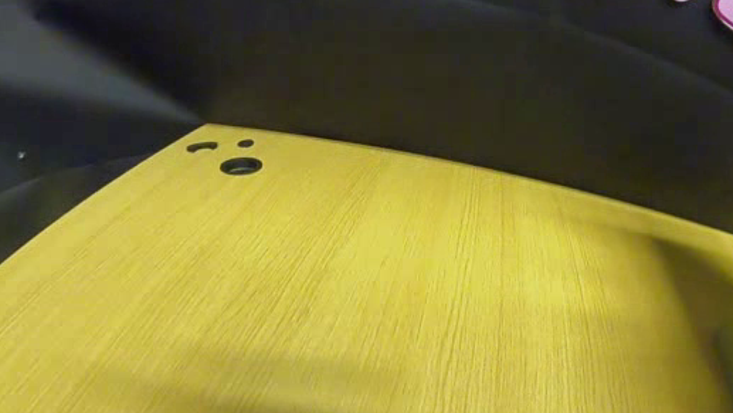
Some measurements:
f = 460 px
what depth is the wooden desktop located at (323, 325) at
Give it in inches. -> The depth is 12.8 inches.
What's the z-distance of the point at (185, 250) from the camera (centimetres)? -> The camera is 39.6 centimetres from the point at (185, 250).
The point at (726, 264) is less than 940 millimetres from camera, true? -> Yes
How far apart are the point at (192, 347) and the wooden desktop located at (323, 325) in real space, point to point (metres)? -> About 0.100 metres apart.
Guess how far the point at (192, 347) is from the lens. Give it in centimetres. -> The depth is 29.2 centimetres.
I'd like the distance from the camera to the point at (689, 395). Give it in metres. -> I'd say 0.267 metres.
